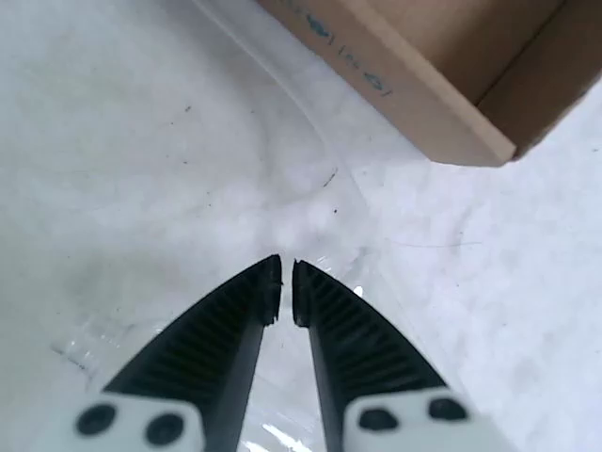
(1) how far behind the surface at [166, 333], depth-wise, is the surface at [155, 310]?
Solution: 61 millimetres
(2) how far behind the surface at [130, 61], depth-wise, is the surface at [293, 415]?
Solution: 25 millimetres
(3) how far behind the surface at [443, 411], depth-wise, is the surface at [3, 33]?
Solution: 67 millimetres
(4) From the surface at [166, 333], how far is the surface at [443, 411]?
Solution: 63 millimetres
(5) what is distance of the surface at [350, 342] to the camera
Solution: 101 millimetres
